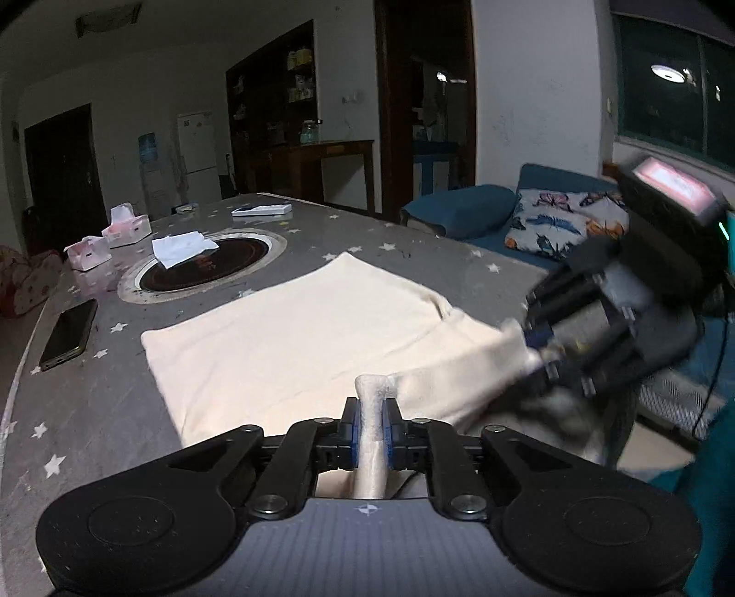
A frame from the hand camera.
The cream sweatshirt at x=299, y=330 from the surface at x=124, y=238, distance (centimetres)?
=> roughly 70.6 centimeters
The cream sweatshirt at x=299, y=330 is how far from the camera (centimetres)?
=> roughly 32.4 centimeters
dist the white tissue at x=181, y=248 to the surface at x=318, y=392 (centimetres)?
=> roughly 53.0 centimeters
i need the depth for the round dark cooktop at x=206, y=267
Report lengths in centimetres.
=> roughly 52.0 centimeters
